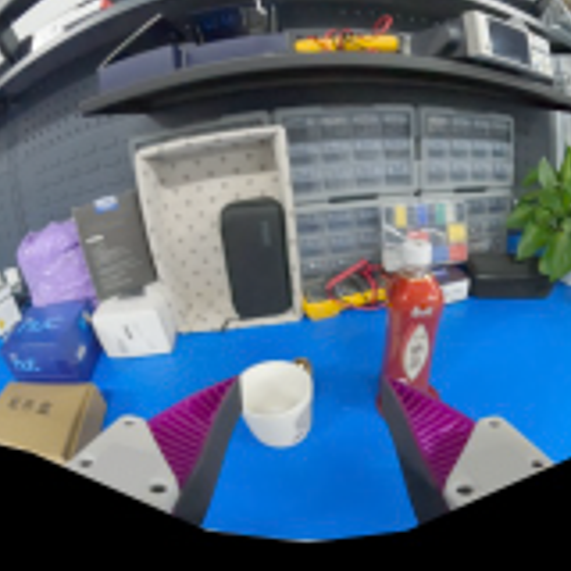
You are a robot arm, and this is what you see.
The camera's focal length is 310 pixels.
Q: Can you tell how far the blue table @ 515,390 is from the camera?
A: about 13.4 in
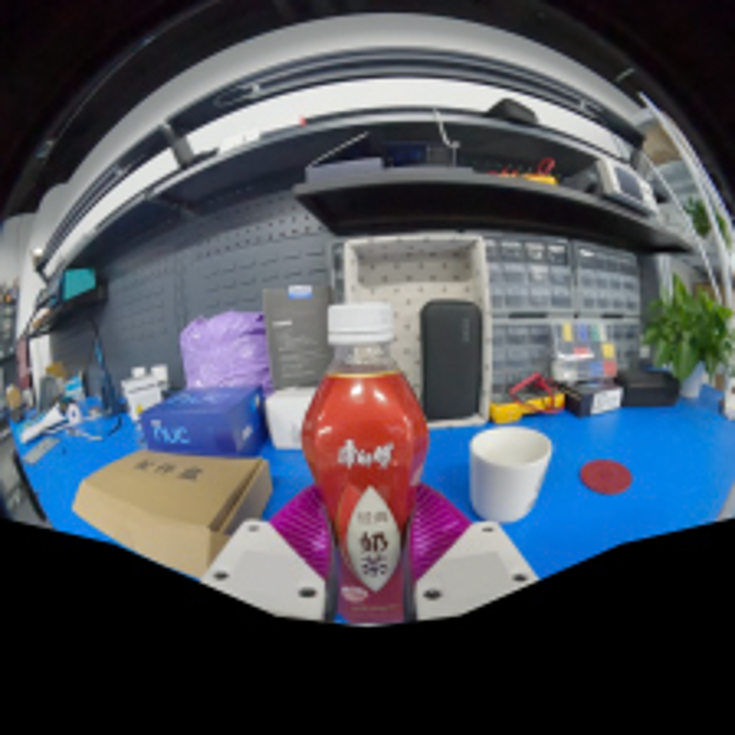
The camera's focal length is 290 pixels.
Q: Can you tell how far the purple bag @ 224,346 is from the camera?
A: about 21.4 in
